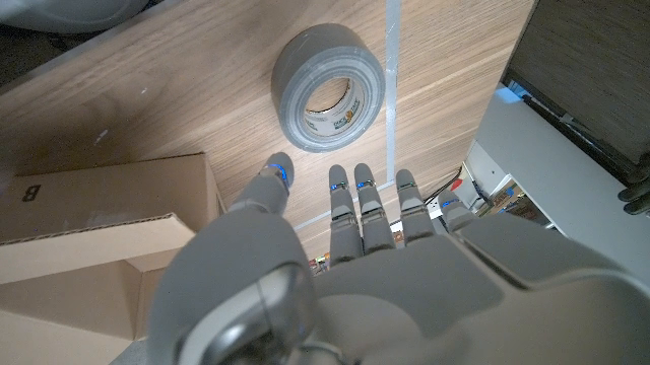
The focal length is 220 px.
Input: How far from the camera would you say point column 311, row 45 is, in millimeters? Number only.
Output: 234
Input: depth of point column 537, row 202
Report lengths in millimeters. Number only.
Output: 1332
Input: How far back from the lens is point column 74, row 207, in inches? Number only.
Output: 10.0
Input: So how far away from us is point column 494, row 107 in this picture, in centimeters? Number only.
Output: 164.5
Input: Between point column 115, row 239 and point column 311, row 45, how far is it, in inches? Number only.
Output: 9.5
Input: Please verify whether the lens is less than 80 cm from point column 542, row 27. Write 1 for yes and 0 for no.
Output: 0
